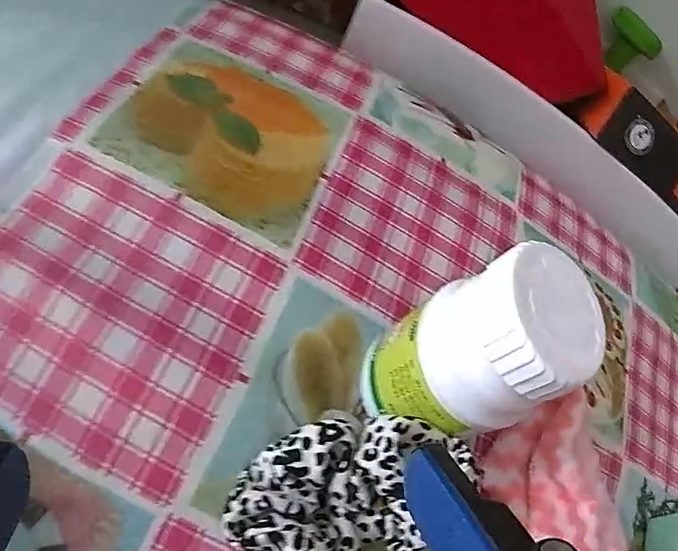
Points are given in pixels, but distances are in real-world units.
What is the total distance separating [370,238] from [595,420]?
18.2cm

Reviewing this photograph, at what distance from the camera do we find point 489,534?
0.268 feet

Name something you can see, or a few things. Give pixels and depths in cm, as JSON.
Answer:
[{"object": "leopard-print scrunchie", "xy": [322, 501], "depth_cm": 18.2}, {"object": "white-capped bottle", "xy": [489, 338], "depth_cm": 15.4}]

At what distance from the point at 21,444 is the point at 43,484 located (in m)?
0.017

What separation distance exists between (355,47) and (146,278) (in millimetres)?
281

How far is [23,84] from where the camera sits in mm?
225

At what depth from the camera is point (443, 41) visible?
363mm

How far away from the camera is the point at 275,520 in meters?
0.166

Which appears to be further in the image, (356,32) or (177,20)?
(356,32)

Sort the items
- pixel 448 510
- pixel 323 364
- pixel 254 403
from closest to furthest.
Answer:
pixel 448 510
pixel 254 403
pixel 323 364

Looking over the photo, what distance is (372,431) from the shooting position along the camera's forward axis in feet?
0.598

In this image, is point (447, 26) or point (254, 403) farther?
point (447, 26)

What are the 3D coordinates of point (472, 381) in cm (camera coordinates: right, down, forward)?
(4.6, 3.4, 16.5)

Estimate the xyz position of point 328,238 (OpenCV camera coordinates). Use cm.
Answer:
(-0.5, -1.9, 25.7)

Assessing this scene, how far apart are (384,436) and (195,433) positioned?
7.4 centimetres

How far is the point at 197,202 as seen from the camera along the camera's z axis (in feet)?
0.767

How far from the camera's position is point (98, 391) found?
0.175 m

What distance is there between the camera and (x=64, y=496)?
0.152 meters
